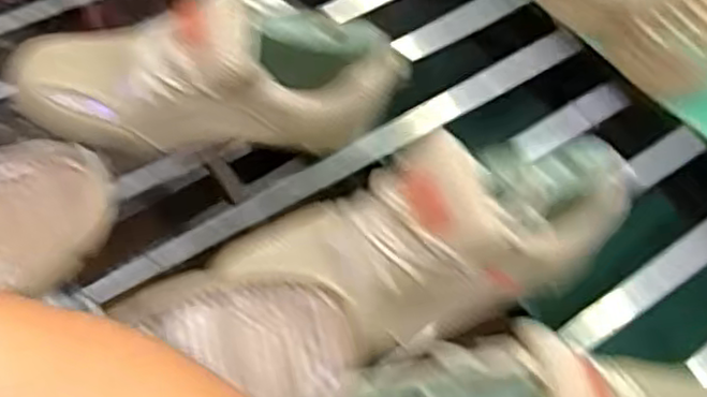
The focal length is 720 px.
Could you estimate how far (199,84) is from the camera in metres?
0.498

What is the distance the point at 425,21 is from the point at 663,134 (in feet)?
0.745

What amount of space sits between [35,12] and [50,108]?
0.163 metres

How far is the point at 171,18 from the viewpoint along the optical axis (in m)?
0.515

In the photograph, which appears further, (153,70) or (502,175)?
(153,70)

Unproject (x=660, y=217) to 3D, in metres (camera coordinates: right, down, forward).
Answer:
(0.237, 0.016, 0.590)

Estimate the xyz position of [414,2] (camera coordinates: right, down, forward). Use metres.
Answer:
(0.055, -0.184, 0.701)

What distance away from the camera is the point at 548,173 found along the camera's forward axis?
1.497 feet

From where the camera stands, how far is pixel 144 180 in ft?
1.804

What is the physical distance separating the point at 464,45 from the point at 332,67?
20.1 centimetres

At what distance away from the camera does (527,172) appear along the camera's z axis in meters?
0.448

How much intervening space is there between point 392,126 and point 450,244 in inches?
7.28

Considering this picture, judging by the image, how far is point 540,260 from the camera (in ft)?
1.548

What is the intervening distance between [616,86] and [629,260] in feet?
0.583

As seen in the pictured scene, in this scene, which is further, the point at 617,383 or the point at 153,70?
the point at 153,70

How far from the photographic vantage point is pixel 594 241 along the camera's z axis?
495mm

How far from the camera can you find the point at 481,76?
653 mm

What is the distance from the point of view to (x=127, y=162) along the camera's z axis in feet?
1.776

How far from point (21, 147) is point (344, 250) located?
0.235 metres

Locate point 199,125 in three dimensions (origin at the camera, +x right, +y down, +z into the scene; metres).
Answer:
(-0.114, -0.053, 0.520)
